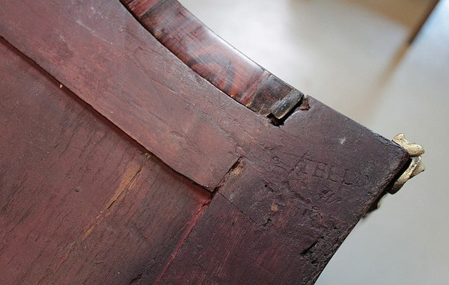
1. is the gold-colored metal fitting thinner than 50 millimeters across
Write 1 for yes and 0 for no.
1
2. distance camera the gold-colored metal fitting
about 435 millimeters
